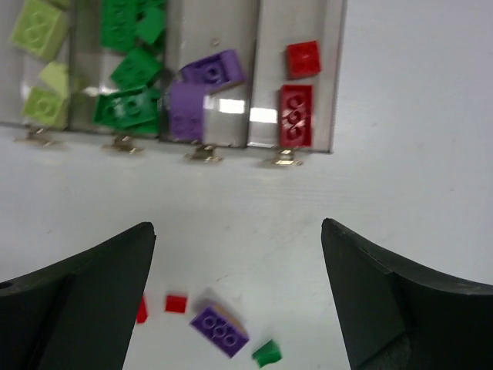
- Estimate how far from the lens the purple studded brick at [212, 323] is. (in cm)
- 33.7 centimeters
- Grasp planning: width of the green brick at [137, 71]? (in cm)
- 4.4 centimeters
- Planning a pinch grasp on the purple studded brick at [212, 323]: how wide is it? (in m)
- 0.035 meters
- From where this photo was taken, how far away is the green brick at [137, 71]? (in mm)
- 297 millimeters
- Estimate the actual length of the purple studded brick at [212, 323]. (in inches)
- 2.4 inches
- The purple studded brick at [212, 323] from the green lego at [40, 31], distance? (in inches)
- 13.5 inches
